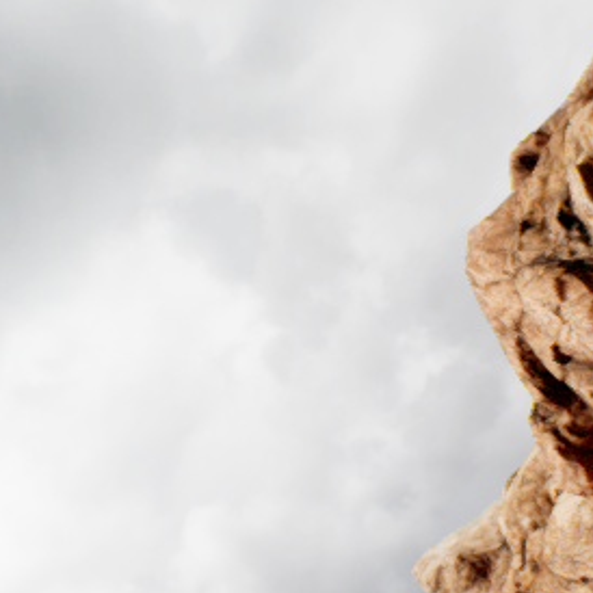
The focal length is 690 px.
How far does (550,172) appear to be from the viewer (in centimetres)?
2513

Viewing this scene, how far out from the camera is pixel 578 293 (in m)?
19.7

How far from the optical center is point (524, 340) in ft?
84.4

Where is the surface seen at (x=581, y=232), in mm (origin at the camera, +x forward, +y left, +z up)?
(21403, -8326, 1827)

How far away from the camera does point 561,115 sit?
93.9ft

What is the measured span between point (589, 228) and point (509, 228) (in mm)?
4888

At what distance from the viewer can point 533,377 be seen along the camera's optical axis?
26.0 metres

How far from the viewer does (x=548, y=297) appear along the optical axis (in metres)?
20.1

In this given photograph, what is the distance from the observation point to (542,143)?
28.7 metres

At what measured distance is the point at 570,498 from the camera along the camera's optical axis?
7004 centimetres

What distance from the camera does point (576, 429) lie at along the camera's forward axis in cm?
2569

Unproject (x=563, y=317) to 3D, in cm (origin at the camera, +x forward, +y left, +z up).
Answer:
(1970, -724, -57)

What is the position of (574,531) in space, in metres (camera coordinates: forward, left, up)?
(66.88, -25.59, -21.48)
